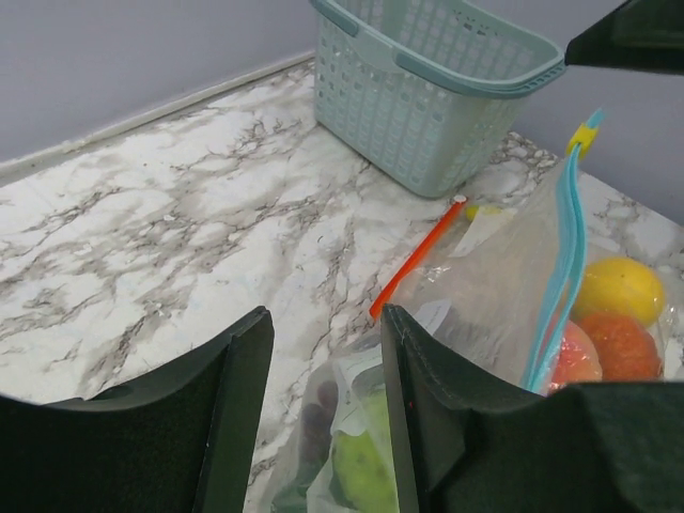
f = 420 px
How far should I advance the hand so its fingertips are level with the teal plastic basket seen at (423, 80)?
325 mm
